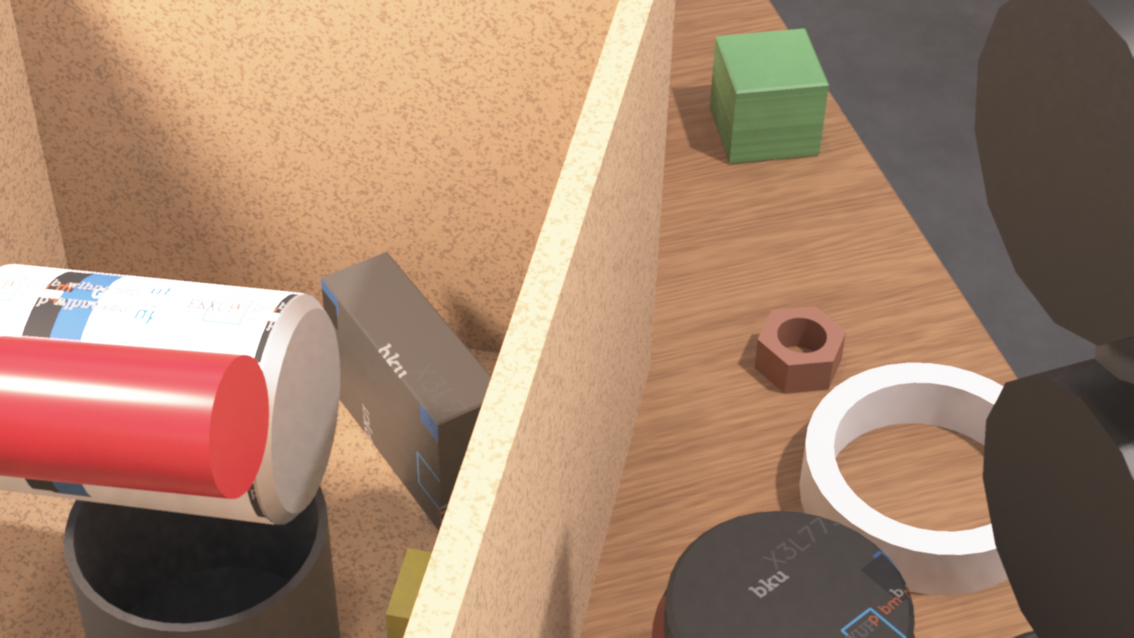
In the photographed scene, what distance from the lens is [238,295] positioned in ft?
2.06

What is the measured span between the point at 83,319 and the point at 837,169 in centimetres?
40.9

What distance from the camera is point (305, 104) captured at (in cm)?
75.2

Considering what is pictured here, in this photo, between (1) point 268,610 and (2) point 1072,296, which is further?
(1) point 268,610

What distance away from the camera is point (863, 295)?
0.86 meters

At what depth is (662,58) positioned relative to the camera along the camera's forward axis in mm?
686

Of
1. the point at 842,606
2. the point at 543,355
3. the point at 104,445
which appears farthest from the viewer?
the point at 842,606

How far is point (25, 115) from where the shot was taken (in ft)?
2.55

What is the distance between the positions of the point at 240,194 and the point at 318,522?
18.3 cm

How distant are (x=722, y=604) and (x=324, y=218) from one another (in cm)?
26.4

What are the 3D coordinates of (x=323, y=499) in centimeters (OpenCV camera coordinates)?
(-8.1, 6.1, 66.7)

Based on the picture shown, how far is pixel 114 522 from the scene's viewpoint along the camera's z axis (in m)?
0.69

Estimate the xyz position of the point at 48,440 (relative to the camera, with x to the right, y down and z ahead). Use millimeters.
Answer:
(-148, 35, 569)

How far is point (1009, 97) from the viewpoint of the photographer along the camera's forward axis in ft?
1.69

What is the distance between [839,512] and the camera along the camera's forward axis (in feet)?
2.43

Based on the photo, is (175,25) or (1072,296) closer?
(1072,296)

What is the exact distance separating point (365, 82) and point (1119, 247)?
33.8 cm
